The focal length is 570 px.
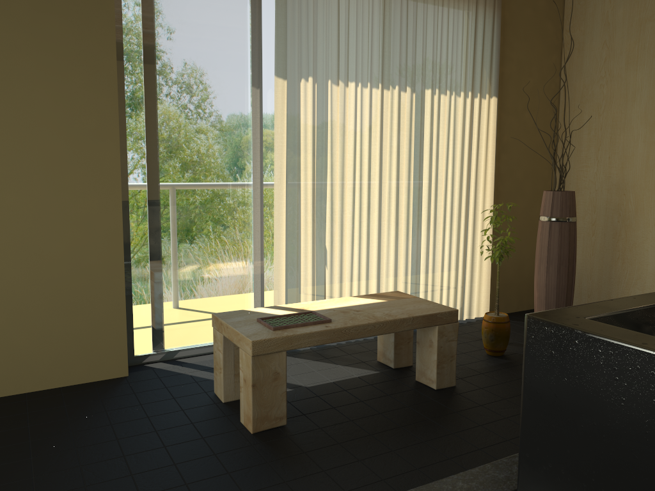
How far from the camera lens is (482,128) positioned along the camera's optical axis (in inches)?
158

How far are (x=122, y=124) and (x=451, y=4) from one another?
2.27 meters

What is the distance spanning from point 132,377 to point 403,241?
187cm

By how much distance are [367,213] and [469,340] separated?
1.06m

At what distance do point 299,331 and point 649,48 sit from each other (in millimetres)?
3126

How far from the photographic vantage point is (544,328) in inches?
52.3

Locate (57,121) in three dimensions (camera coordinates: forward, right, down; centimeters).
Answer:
(273, -130, -55)

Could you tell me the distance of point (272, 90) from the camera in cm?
347

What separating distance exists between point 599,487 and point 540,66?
12.2ft

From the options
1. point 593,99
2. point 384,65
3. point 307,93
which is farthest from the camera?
point 593,99

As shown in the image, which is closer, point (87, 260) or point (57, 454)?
point (57, 454)

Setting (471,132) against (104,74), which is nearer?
(104,74)

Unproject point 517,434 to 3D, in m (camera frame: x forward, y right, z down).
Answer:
(2.37, 0.79, 0.83)

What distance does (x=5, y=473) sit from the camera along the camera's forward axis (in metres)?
2.05

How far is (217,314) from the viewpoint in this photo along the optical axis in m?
2.74

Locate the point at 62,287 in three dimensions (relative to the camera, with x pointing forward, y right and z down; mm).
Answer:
(2818, -1317, 251)

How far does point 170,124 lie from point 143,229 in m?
0.60

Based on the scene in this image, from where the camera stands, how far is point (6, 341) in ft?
8.93

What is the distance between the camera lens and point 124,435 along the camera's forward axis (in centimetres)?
235

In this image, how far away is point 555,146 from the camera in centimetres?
351

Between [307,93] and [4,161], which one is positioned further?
[307,93]

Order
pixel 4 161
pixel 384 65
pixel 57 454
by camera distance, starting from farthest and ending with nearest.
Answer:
1. pixel 384 65
2. pixel 4 161
3. pixel 57 454

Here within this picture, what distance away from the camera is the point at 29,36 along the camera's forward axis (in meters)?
2.64
